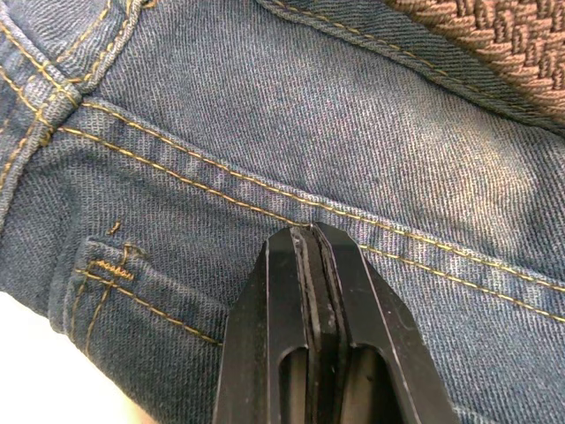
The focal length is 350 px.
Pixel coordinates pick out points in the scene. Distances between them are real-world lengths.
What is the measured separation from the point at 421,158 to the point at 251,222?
52 millimetres

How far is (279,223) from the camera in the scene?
9.8 cm

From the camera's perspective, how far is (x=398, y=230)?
0.323 feet

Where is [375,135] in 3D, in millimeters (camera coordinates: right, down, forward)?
(28, -22, 100)

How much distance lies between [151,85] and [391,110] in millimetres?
70

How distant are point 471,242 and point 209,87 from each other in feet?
0.289

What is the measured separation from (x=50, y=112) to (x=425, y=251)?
0.355ft

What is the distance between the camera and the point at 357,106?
0.101 meters

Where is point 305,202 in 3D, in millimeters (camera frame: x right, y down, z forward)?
(7, -2, 99)

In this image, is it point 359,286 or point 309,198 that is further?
point 309,198

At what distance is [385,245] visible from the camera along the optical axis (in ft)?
0.323

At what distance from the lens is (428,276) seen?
3.80 inches

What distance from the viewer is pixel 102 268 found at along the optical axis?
0.092 m

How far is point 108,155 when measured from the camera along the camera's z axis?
9.5 cm

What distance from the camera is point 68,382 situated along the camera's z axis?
9.7 centimetres

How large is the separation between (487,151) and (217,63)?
0.084m

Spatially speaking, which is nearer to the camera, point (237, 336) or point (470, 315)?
point (237, 336)

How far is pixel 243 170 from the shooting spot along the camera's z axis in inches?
3.90

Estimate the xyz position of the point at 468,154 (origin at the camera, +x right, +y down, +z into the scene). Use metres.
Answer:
(0.055, -0.016, 0.100)

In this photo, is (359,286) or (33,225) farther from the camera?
(33,225)

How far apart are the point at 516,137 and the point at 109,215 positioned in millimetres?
120
